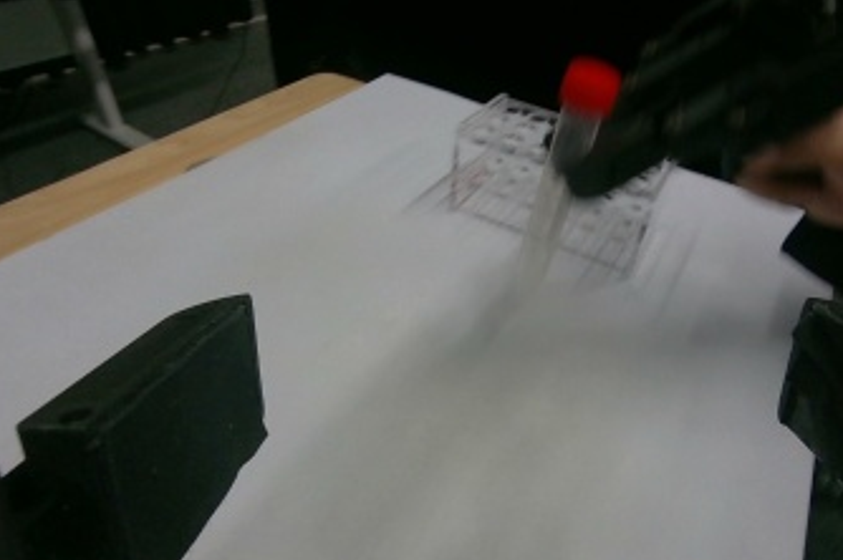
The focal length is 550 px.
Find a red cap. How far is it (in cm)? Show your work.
Location: (594, 76)
Edge pixels: (564, 76), (616, 94)
Size in pixels = √((616 - 564)² + (94 - 76)²) = 55 px
Actual size ≈ 2.1 cm
Depth = focal length × actual size / size in pixels = 550 × 2.1 / 55 = 21.0 cm
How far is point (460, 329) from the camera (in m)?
0.355
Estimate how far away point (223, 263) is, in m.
0.381
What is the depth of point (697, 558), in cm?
25.7
